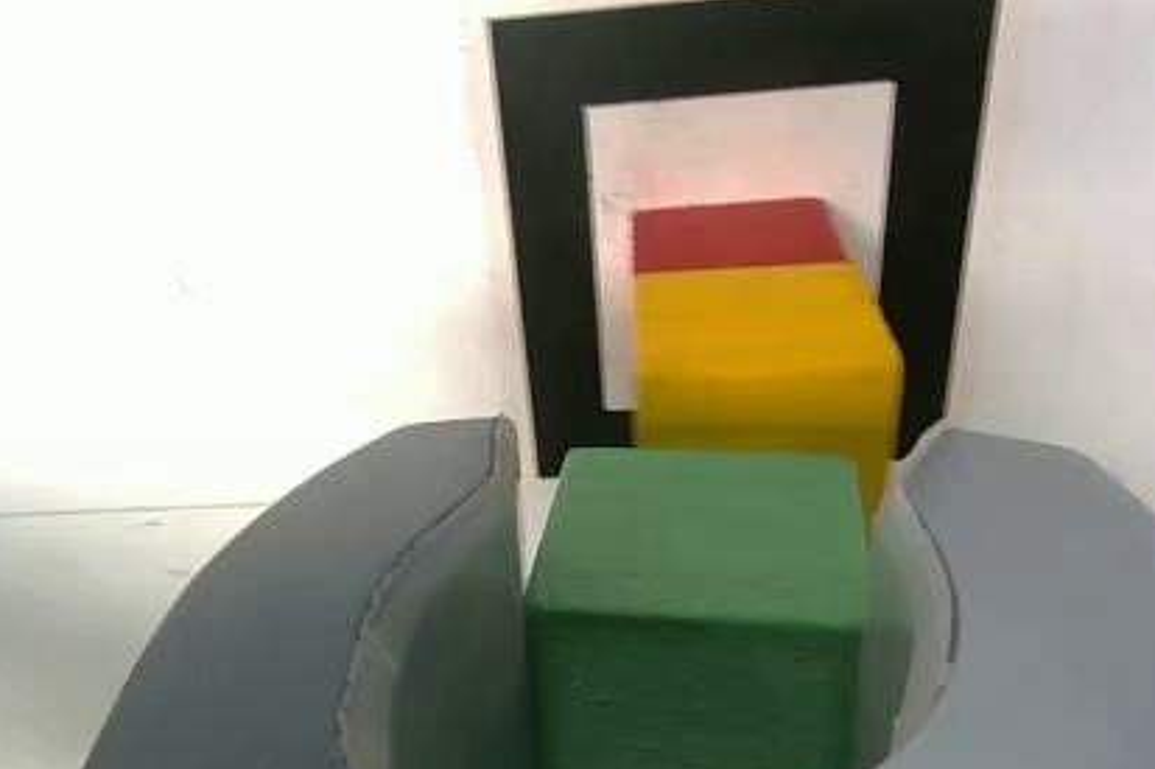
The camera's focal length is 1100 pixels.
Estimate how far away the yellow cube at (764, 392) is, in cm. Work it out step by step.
Actual size ≈ 4.0 cm
Edges: (636, 392), (899, 392)
Size in the image = 899 − 636 = 263 px
Depth = focal length × actual size / size in the image = 1100 × 4.0 / 263 = 16.7 cm
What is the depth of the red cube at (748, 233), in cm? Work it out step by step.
Actual size ≈ 4.2 cm
Edges: (632, 240), (841, 229)
Size in the image = √((841 − 632)² + (240 − 229)²) = 209 px
Depth = focal length × actual size / size in the image = 1100 × 4.2 / 209 = 22.1 cm
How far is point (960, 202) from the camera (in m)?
0.227
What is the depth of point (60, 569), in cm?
30.1
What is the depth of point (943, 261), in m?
0.235
